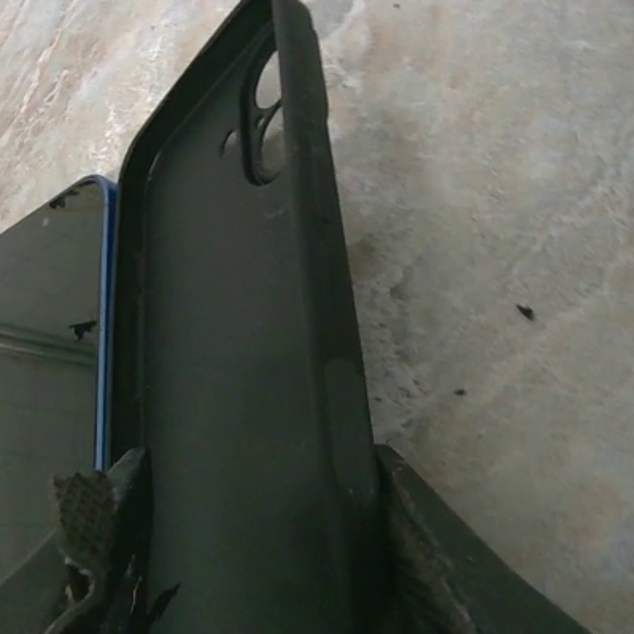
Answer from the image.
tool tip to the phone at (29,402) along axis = 2.2 in.
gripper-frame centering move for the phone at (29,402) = Left by 2.3 in; down by 1.2 in.
